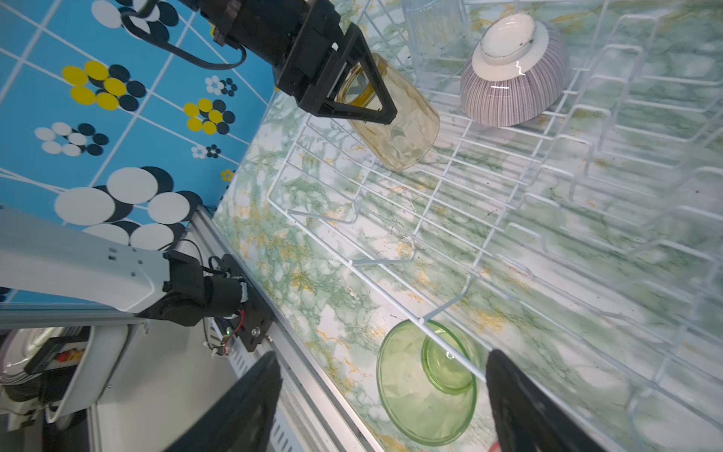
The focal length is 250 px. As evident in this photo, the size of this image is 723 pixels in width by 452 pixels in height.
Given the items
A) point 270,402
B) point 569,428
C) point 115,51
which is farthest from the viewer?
point 115,51

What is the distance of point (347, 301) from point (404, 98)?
10.12 inches

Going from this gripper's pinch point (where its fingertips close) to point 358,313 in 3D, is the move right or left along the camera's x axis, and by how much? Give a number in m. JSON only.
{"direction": "left", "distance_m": 0.032}

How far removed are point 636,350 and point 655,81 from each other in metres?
0.242

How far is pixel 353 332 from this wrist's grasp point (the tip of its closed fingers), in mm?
266

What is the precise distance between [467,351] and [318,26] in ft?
1.003

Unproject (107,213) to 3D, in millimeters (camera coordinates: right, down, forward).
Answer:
(-582, -12, 532)

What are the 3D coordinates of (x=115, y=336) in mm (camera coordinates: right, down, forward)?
(-660, 271, 621)

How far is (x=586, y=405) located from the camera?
0.706 feet

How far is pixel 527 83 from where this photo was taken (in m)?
0.247

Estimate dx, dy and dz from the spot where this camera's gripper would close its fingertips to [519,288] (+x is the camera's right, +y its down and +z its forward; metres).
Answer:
(0.141, 0.016, 0.167)

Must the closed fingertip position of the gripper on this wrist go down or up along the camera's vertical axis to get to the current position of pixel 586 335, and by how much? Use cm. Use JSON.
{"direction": "down", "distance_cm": 4.8}

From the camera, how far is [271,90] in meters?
0.664

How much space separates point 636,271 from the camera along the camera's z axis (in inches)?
8.70

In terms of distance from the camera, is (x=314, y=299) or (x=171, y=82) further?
(x=171, y=82)

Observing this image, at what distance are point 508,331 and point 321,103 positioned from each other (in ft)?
0.872

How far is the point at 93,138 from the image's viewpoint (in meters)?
0.477

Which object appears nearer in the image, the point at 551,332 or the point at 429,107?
the point at 551,332

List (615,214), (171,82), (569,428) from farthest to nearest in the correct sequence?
(171,82) → (615,214) → (569,428)

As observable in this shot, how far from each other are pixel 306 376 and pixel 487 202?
0.332 m

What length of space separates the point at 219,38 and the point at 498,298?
12.89 inches

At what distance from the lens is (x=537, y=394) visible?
6.6 cm

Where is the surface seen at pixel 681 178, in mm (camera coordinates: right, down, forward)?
(262, -34, 220)

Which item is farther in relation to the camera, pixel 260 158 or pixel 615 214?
pixel 260 158

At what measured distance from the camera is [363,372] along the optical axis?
32.0 centimetres

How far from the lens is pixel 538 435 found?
2.47 inches

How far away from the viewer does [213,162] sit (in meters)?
0.634
